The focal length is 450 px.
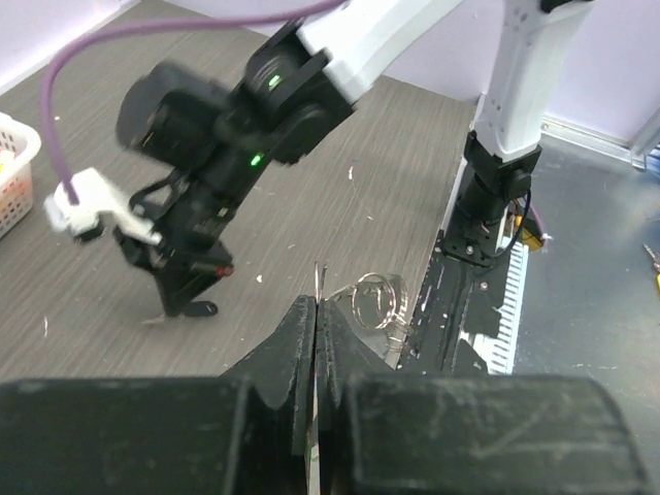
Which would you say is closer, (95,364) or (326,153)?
(95,364)

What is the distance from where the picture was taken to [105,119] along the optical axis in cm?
68.3

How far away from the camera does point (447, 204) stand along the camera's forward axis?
0.675 metres

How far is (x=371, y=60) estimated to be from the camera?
1.085 feet

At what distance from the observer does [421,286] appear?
0.581m

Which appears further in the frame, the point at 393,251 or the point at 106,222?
the point at 393,251

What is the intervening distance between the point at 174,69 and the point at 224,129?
52 mm

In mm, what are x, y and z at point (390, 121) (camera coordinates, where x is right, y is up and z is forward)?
(104, 219, 776)

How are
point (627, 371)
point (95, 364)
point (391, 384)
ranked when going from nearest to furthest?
point (391, 384)
point (95, 364)
point (627, 371)

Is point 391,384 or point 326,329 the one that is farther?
point 326,329

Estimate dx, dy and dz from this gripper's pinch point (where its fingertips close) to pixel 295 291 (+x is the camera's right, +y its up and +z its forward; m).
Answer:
(-0.037, -0.035, 0.401)

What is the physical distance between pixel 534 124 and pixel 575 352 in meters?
0.282

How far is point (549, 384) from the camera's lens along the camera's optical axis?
1.37 inches

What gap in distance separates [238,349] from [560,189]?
1.875 feet

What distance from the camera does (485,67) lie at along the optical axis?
81.4 centimetres

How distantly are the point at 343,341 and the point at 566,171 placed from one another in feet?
2.573

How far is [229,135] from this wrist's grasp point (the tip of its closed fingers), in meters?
0.220

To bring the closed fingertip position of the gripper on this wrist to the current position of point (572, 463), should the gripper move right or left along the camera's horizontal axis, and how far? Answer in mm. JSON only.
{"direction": "right", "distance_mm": 23}

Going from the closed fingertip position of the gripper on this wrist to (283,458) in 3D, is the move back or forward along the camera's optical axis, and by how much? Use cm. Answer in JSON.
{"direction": "back", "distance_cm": 9.2}

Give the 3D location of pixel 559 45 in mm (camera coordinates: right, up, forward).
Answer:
(216, 190, 423)

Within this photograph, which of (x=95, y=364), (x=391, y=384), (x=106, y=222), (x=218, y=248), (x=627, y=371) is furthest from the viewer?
(x=627, y=371)

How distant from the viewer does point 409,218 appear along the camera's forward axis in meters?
0.649

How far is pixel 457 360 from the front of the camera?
523 mm

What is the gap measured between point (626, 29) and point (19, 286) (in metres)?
0.920

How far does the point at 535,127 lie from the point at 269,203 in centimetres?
34.7

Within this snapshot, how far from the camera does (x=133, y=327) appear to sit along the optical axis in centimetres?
49.3

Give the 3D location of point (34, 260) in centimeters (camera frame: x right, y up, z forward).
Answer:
(-35.5, -1.6, 52.3)
